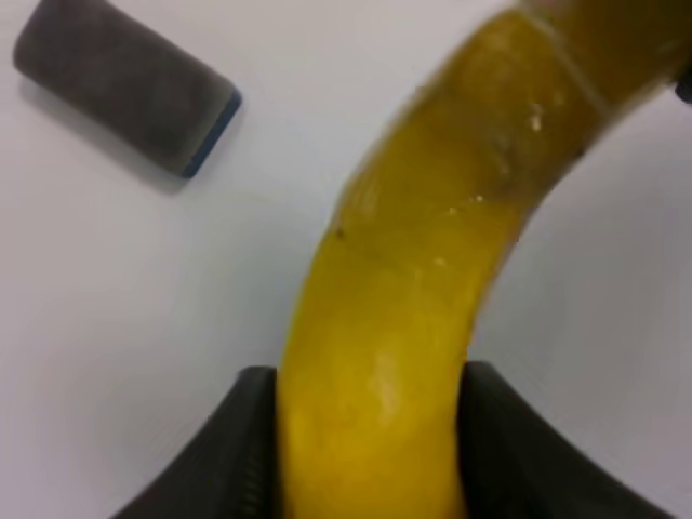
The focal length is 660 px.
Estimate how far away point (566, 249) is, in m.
0.31
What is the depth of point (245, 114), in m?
0.34
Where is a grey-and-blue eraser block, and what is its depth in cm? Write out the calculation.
Position in the image: (82, 49)
Edge pixels: (97, 119), (155, 32)
Size in the image = √((155 - 97)² + (119 - 32)²) = 105 px
True size ≈ 5.3 cm
Distance from the camera = focal length · true size / size in the image = 660 · 5.3 / 105 = 33.3 cm
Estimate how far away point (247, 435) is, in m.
0.09
